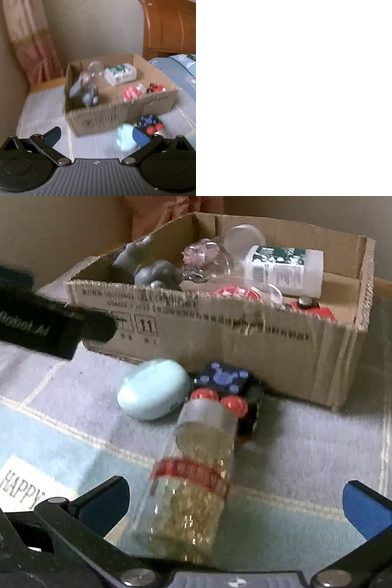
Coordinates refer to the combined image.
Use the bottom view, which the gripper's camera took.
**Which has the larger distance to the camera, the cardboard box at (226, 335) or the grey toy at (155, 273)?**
grey toy

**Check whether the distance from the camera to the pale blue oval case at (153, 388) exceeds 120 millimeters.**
yes

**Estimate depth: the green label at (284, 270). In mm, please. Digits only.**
314

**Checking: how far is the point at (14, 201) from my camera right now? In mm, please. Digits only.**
501

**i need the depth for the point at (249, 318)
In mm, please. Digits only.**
217

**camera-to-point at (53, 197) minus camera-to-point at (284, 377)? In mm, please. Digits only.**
336

